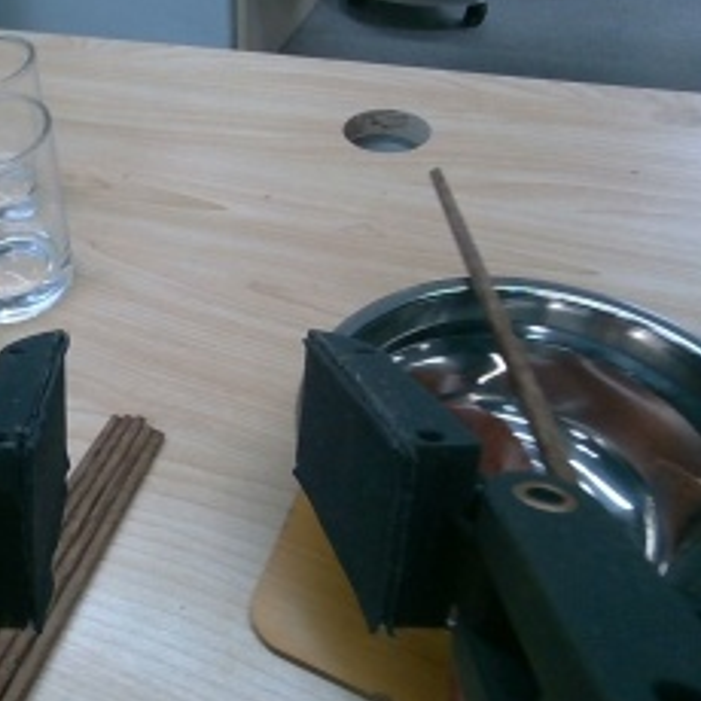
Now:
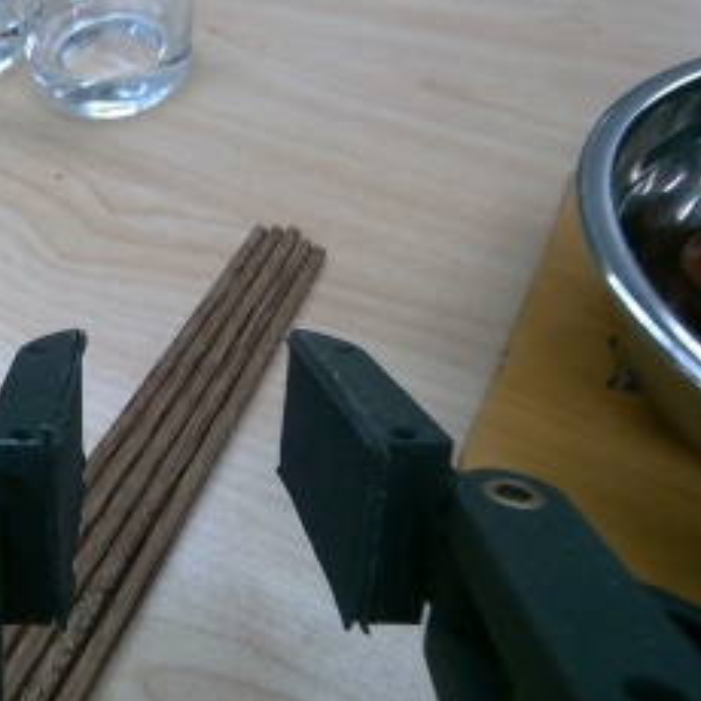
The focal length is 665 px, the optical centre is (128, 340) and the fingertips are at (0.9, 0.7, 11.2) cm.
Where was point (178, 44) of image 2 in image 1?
[61, 257]
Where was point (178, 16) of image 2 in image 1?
[59, 235]
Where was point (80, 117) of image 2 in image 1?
out of view
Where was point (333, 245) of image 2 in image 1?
[171, 427]
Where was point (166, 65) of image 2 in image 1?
[52, 275]
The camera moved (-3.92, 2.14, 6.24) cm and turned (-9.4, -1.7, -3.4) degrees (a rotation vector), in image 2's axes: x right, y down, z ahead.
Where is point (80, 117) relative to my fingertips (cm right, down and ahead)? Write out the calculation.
Match in image 1: out of view, so can't triangulate
Depth by eye ≈ 25.5 cm
Right of the camera = (x - centre x) * depth / focal length = (80 - 128) * 25.5 / 665 = -1.8 cm
Down from the camera = (y - centre y) * depth / focal length = (117 - 340) * 25.5 / 665 = -8.6 cm
From the fingertips = (right, down, depth) - fingertips = (-1.8, -8.6, 25.5) - (0.9, 0.7, 11.2) = (-2.7, -9.3, 14.3) cm
Is that point where the fingertips would close? no
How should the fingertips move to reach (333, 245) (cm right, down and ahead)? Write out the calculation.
Match in image 1: (171, 427)
Lens distortion: small
Without the rotation = (171, 427) rotated by (9.4, 1.7, 3.4) degrees = (188, 320)
Parallax in x = 188 - 333 = -145 px
Pixels from centre = 188 - 128 = 60 px
Depth = (focal length * move right - pixels from centre * move ahead) / parallax = (665 * (-3.92) - 60 * 6.24) / (-145) = (-2606.8 - 374.4) / (-145) = -2981.2 / (-145) = 20.6 cm
Right of the camera = (x - centre x) * depth / focal length = (333 - 128) * 20.6 / 665 = 6.4 cm
Down from the camera = (y - centre y) * depth / focal length = (245 - 340) * 20.6 / 665 = -2.9 cm
From the fingertips = (right, down, depth) - fingertips = (6.4, -2.9, 20.6) - (0.9, 0.7, 11.2) = (5.5, -3.6, 9.4) cm
Is that point where the fingertips would close? no
